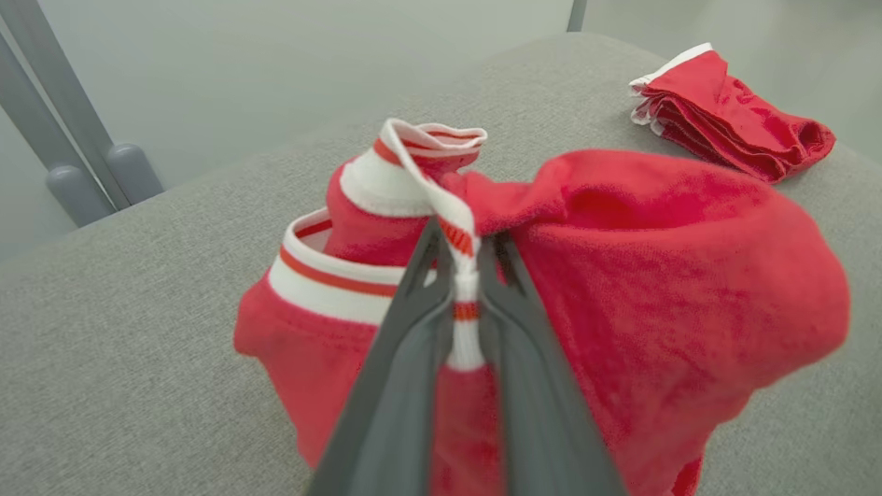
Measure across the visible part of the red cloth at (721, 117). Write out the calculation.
True size ≈ 14.0 cm
Edge pixels: (655, 72), (799, 171)
Size in the image = √((799 − 655)² + (171 − 72)²) = 175 px
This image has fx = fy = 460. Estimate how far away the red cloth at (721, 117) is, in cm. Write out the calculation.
Depth = focal length × true size ÷ size in the image = 460 × 14.0 ÷ 175 = 36.8 cm
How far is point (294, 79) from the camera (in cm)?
68.1
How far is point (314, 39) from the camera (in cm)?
66.7
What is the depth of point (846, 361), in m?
0.283
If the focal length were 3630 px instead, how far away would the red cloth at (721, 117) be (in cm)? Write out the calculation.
Depth = focal length × true size ÷ size in the image = 3630 × 14.0 ÷ 175 = 290.4 cm
